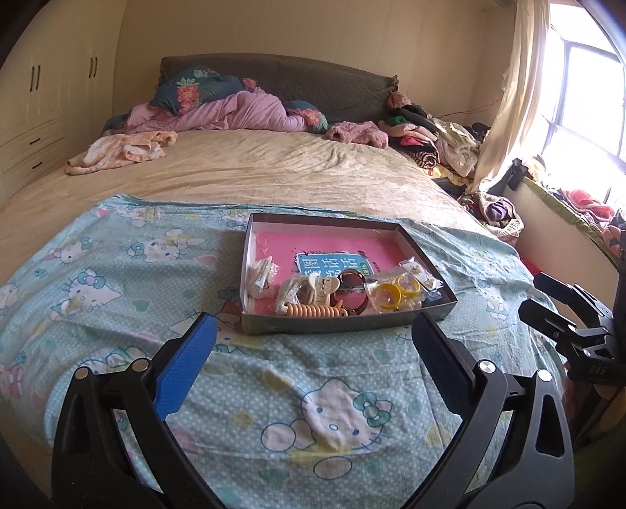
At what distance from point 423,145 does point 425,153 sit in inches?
2.53

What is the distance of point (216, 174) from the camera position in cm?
64.4

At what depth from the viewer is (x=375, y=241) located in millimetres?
475

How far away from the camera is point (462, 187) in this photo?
5.372ft

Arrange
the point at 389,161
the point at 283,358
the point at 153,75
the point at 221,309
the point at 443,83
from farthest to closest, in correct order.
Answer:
1. the point at 443,83
2. the point at 153,75
3. the point at 389,161
4. the point at 221,309
5. the point at 283,358

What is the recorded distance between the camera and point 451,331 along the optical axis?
30.8 centimetres

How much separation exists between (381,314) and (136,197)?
21.59 inches

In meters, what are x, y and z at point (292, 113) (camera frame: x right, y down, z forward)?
(-0.133, -0.892, 1.403)

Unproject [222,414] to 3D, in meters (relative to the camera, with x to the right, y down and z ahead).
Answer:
(-0.086, 0.156, 0.178)

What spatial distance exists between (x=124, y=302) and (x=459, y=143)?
2.069 m

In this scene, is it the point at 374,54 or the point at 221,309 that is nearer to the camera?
the point at 221,309

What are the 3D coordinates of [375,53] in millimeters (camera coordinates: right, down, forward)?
(600, -1868, 1668)

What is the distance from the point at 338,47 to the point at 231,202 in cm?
212.6

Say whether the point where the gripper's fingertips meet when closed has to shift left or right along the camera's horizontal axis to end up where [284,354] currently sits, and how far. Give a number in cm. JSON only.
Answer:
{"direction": "left", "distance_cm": 3.1}

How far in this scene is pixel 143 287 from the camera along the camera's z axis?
276 millimetres

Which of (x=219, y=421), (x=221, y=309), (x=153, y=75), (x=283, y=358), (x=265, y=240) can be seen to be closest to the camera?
(x=219, y=421)

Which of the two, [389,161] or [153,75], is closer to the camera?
[389,161]

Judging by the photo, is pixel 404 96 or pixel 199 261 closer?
pixel 199 261

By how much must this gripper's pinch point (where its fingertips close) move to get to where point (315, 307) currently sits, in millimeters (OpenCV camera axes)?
(3, 31, 138)

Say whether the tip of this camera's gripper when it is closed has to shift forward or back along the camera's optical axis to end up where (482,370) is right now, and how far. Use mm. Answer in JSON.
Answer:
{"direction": "back", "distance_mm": 71}

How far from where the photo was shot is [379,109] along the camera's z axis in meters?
1.826

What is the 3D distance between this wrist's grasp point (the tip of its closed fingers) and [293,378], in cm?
13.8

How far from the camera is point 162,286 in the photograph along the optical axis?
0.286 metres

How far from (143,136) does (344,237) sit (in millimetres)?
999

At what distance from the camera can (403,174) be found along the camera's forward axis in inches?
39.50

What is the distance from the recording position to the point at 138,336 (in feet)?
0.668

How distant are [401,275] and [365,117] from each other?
1967mm
